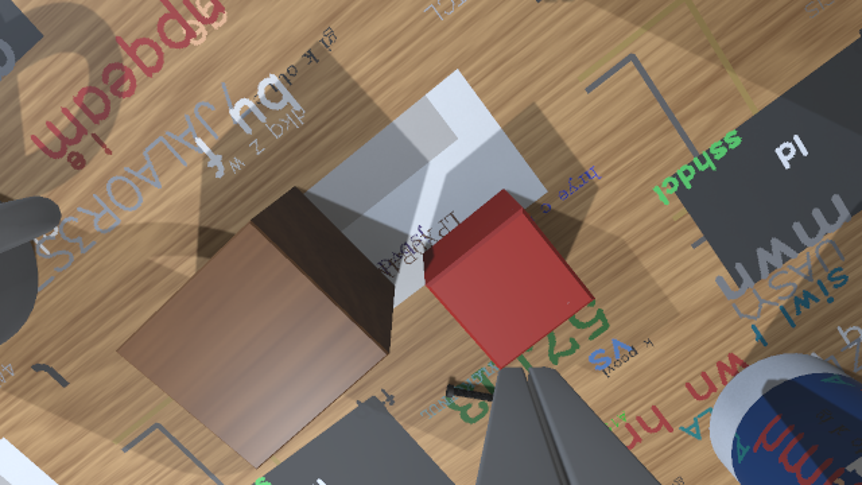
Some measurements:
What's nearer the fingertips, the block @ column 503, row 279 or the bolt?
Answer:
the block
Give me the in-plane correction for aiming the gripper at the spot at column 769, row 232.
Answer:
right by 9.9 centimeters, up by 0.2 centimeters
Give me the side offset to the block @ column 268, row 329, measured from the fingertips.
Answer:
left by 5.7 centimeters
